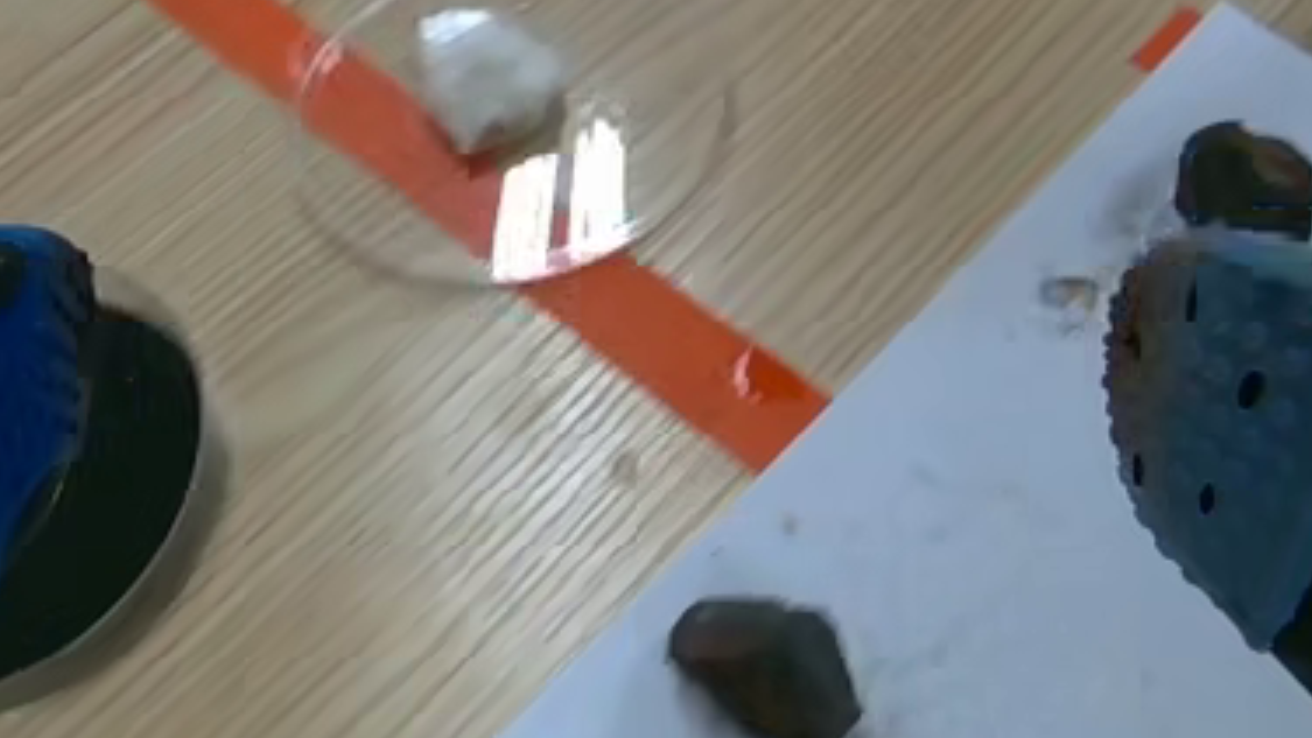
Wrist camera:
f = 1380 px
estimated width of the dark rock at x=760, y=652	2.7 centimetres
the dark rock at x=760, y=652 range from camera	19.2 centimetres
